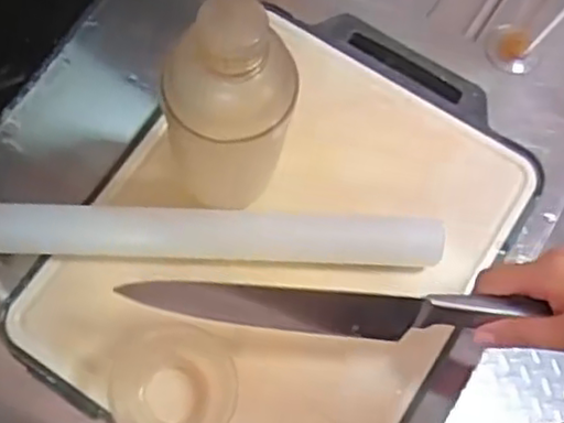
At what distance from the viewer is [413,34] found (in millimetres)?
691

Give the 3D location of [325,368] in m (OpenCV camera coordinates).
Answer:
(0.033, 0.120, 0.558)

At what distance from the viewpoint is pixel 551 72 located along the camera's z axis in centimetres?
68.7

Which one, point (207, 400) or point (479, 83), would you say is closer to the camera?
point (207, 400)

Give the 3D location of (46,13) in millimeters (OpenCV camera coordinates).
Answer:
(-216, -182, 655)

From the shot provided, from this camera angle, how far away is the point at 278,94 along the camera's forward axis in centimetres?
45.0

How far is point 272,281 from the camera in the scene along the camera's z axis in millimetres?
573

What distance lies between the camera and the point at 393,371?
557 mm

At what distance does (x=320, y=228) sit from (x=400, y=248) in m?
0.063

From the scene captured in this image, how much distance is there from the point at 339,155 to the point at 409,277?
115 millimetres

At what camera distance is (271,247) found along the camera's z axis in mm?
564

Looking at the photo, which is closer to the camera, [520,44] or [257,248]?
[257,248]

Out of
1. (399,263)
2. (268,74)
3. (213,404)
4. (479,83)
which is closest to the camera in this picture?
(268,74)

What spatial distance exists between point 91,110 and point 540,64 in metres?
0.443

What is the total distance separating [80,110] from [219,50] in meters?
0.390

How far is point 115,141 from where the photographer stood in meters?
0.799

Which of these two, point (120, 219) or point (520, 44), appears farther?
point (520, 44)

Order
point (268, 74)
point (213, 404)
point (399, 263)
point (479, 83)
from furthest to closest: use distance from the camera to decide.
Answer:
point (479, 83)
point (399, 263)
point (213, 404)
point (268, 74)

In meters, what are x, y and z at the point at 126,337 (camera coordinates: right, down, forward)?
(-0.120, 0.097, 0.549)

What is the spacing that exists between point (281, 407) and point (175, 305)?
0.129m

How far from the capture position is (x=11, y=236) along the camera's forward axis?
0.539 metres

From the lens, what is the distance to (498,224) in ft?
2.006

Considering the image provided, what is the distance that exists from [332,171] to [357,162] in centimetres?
2.3
